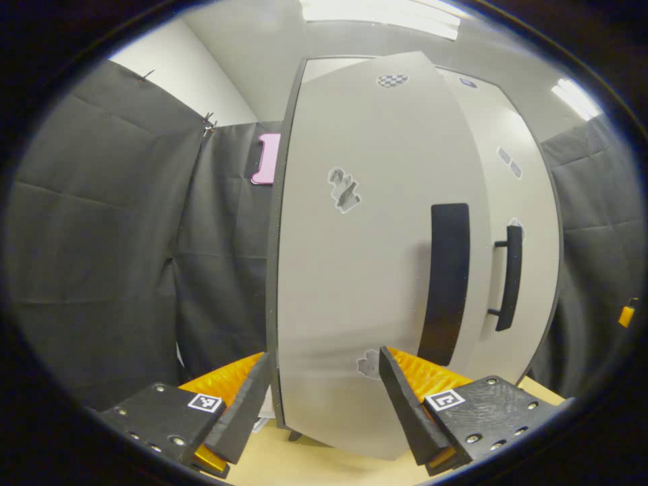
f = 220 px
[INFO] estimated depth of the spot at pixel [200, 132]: 34.8 in.
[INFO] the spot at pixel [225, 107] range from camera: 48.7 in.
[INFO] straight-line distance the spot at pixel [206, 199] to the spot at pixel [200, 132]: 18.8 in.
